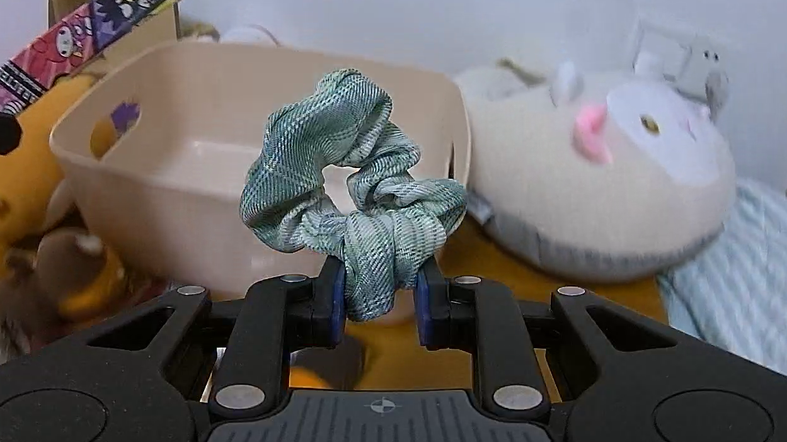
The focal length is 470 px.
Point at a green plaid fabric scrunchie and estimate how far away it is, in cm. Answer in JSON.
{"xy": [402, 217], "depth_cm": 13.0}
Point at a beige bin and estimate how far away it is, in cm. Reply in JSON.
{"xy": [161, 198], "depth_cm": 25.6}
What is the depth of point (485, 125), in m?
0.37
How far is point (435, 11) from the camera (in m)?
0.54
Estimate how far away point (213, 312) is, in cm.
8.7
